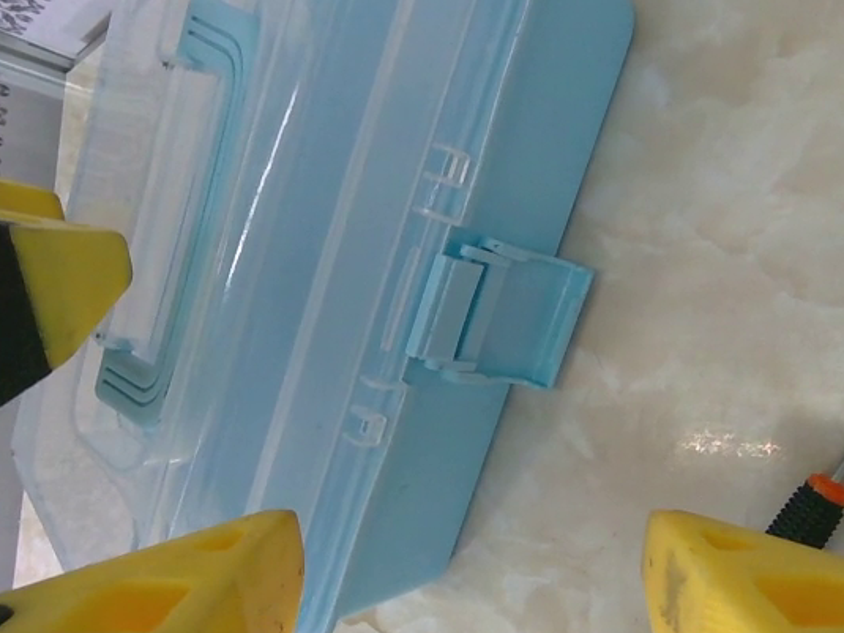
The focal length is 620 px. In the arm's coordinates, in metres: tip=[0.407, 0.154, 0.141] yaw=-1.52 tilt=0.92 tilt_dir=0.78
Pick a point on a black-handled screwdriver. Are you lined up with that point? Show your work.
Black-handled screwdriver: at (824, 485)
Spot straight below the gripper: (745, 478)
Offset right in the picture: about 0.023 m
Offset up in the picture: about 0.000 m
Picture right, in the arm's axes = (cos(yaw), sin(yaw)) = (cos(-1.52), sin(-1.52)) = (0.051, -0.999)
Picture up, in the arm's axes = (-sin(yaw), cos(yaw)) = (0.999, 0.051)
Move = offset right * picture right + offset up * picture up = 0.023 * (0.051, -0.999) + 0.000 * (0.999, 0.051) = (0.001, -0.023) m
Target = tip + move = (0.407, 0.154) + (0.001, -0.023) = (0.408, 0.131) m
Length of the move = sqrt(0.001^2 + (-0.023)^2) = 0.023 m
Lined up (within 0.02 m)? 0.023 >= 0.02, so no
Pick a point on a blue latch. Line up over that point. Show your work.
Blue latch: at (492, 316)
Spot straight below the gripper: (745, 478)
Offset right in the picture: about -0.058 m
Offset up in the picture: about 0.051 m
Picture right, in the arm's axes = (cos(yaw), sin(yaw)) = (cos(-1.52), sin(-1.52)) = (0.051, -0.999)
Picture up, in the arm's axes = (-sin(yaw), cos(yaw)) = (0.999, 0.051)
Move = offset right * picture right + offset up * picture up = -0.058 * (0.051, -0.999) + 0.051 * (0.999, 0.051) = (0.048, 0.061) m
Target = tip + move = (0.407, 0.154) + (0.048, 0.061) = (0.455, 0.215) m
Length of the move = sqrt(0.048^2 + 0.061^2) = 0.078 m
Lined up before moving (within 0.02 m)? 0.078 >= 0.02, so no
